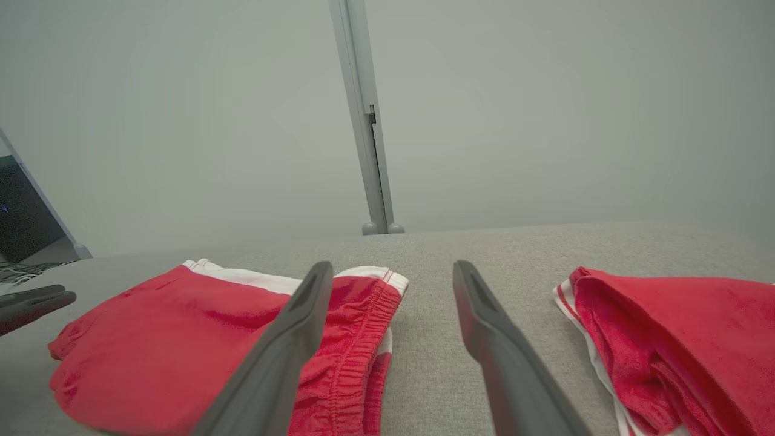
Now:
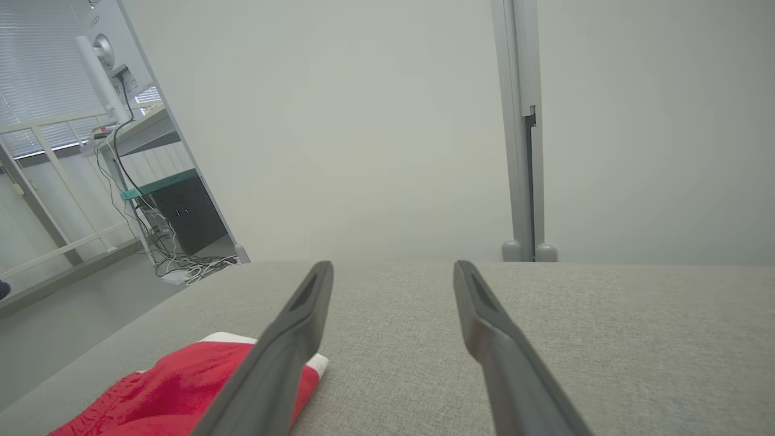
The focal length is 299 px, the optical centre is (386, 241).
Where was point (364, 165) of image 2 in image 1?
[224, 152]
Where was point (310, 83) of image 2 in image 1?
[155, 63]
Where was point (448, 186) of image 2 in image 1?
[310, 174]
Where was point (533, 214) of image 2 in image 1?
[383, 198]
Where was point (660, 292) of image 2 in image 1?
[433, 246]
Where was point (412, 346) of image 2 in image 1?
hidden
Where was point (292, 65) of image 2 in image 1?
[132, 42]
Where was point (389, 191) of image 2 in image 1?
[253, 179]
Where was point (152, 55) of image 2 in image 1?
out of view
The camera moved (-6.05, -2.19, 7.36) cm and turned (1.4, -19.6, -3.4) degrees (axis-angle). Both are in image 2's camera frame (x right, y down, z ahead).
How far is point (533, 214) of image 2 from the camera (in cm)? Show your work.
Same point in image 1: (383, 198)
Lens distortion: small
Corrected for the turn = (383, 198) rotated by (-1.4, 19.6, 3.4) degrees = (491, 206)
Shift in x = 491 − 533 = -42 px
Pixels from centre = 491 − 386 = 105 px
Depth = (focal length × move right − pixels from centre × move ahead) ÷ shift = (299 × (-6.05) − 105 × 7.36) ÷ (-42) = (-1808.95 − 772.8) ÷ (-42) = -2581.75 ÷ (-42) = 61.5 cm
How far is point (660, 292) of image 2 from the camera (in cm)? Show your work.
Same point in image 1: (433, 246)
Lens distortion: too large to triangulate
Depth by eye ≈ 24.9 cm
